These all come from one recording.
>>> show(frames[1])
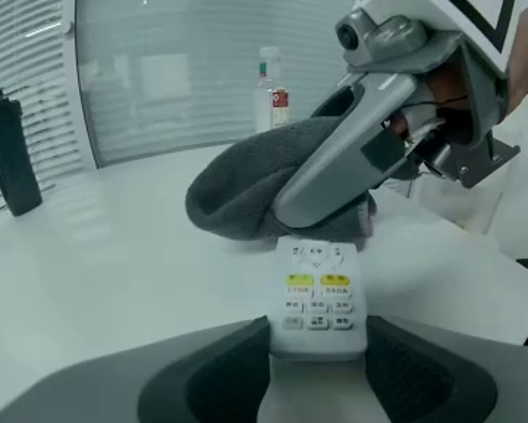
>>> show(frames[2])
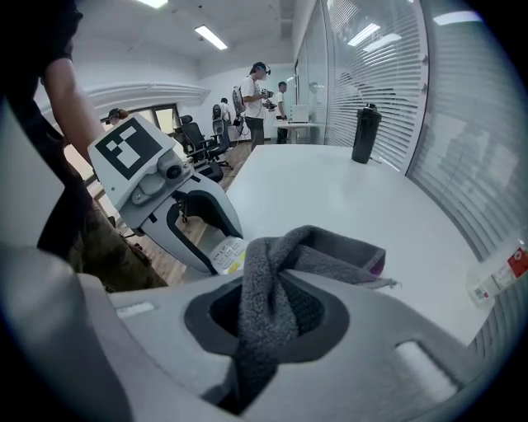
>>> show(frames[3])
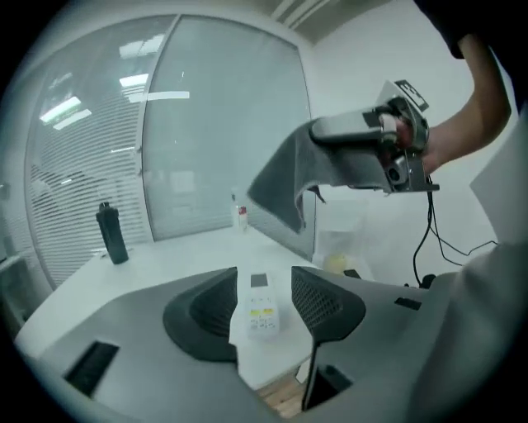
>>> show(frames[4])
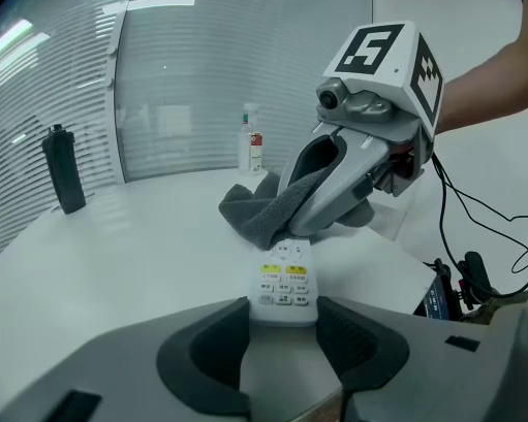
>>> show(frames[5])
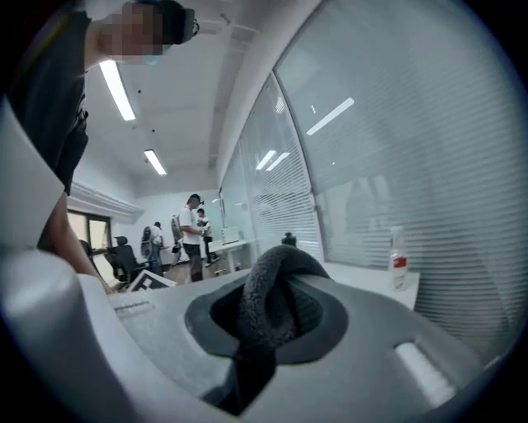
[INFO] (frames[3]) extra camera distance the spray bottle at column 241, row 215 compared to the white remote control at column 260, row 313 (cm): 36.3
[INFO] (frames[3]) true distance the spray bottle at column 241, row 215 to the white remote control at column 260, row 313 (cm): 39.5
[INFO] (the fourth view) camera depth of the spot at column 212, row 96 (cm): 45.7
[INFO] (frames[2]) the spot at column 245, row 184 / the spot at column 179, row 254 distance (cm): 22.2
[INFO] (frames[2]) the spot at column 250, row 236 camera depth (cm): 18.5
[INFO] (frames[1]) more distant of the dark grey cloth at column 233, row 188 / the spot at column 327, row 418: dark grey cloth at column 233, row 188
